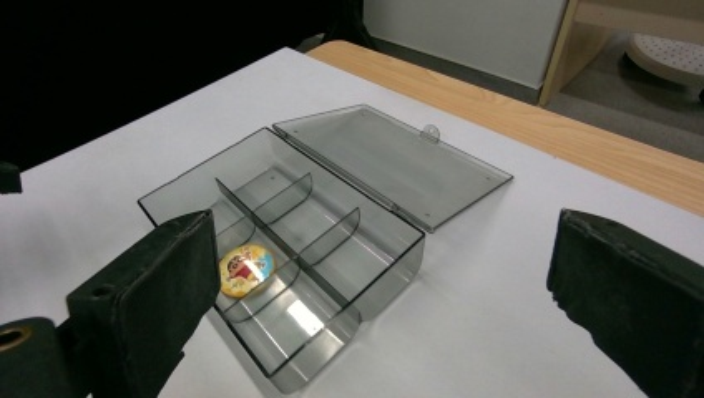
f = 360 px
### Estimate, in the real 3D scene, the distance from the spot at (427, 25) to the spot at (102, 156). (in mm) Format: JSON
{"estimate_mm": 1380}

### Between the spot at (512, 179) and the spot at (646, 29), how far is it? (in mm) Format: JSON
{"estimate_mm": 1127}

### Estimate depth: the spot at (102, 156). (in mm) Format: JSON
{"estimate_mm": 396}

